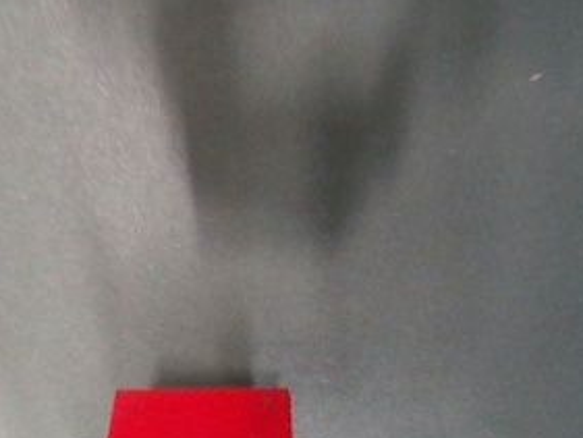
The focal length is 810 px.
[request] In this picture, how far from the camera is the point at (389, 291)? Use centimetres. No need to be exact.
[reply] I'd estimate 21 cm.
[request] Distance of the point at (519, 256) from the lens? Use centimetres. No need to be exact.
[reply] 21 cm from the camera.
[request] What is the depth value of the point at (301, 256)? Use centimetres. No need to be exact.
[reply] That's 20 cm.
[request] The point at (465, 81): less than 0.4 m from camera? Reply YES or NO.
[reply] YES
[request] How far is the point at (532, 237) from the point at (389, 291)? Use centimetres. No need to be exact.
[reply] roughly 4 cm
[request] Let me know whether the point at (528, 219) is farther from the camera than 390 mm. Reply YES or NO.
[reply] NO
